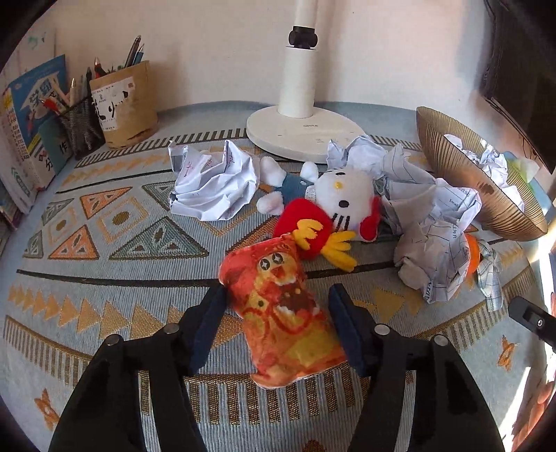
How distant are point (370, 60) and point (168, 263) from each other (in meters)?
0.411

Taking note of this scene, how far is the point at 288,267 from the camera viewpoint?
0.112 metres

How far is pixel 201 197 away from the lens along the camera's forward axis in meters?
0.134

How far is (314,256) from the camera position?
14.0cm

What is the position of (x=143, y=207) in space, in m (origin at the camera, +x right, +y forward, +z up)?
(-0.122, 0.169, 0.023)

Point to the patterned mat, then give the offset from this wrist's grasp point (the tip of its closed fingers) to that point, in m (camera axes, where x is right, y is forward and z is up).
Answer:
(104,313), offset (-0.120, -0.025, -0.022)

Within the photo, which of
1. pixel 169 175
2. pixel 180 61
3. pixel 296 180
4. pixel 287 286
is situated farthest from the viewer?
pixel 180 61

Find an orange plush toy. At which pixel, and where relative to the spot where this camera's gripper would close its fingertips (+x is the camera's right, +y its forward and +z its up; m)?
(281, 313), offset (0.003, -0.034, -0.004)

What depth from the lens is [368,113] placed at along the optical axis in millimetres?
323

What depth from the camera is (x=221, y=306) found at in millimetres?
103

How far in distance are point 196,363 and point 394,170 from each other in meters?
0.164

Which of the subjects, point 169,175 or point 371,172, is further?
point 169,175

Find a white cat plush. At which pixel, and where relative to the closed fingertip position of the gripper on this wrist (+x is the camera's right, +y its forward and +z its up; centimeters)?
(344, 198), offset (4.5, 0.3, 5.6)

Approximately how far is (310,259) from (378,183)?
0.264ft

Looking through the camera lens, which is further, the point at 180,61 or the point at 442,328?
the point at 180,61

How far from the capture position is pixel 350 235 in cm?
13.4

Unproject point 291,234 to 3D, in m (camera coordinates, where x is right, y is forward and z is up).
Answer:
(0.010, 0.134, -0.002)

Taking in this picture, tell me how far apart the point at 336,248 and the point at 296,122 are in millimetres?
190

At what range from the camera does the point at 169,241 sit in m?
0.148

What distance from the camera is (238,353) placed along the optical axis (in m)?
0.104

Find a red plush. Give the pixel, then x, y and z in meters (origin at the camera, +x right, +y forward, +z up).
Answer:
[309, 232], at (0.021, 0.132, -0.001)
